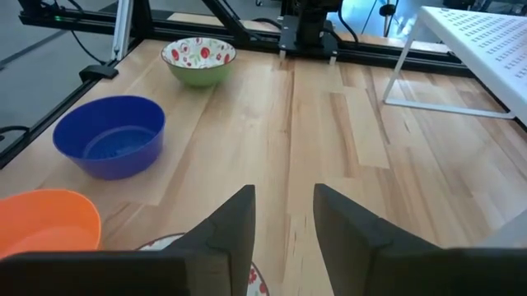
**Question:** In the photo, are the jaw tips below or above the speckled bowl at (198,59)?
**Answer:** below

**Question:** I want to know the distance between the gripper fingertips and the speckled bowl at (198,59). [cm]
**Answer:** 44.0

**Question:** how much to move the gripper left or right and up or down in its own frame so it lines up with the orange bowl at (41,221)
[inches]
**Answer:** left: 8.6 / down: 3.7

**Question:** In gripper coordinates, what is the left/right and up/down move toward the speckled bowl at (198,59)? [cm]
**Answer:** left: 12.8 / up: 4.0

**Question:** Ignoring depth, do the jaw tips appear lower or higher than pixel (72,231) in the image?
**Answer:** higher

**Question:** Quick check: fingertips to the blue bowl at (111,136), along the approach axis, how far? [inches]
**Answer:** 9.7

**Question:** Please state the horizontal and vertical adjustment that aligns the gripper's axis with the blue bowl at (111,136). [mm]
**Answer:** left: 213 / down: 52

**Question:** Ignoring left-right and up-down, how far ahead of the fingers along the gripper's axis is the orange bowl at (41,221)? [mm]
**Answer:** 114

